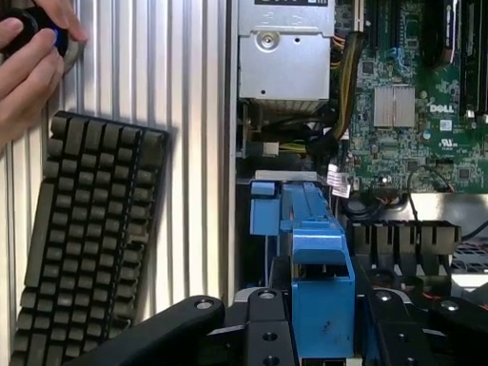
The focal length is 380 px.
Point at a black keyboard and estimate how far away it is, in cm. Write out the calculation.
Pixel: (103, 169)
Edge pixels: (30, 242), (143, 261)
Span in pixels = √((143 - 30)² + (261 - 242)²) = 115 px
Actual span ≈ 12.2 cm
Distance from the camera = focal length × actual span / span in pixels = 380 × 12.2 / 115 = 40.3 cm
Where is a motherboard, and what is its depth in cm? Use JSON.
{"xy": [475, 92], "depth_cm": 38.6}
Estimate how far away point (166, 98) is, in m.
0.430
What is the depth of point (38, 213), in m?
0.397
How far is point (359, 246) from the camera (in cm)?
34.1
